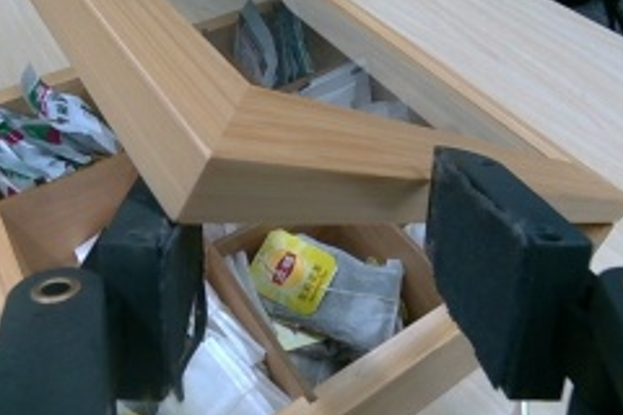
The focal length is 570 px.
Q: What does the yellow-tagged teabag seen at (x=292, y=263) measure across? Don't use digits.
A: three centimetres
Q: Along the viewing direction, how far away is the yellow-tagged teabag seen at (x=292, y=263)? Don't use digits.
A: twenty-three centimetres
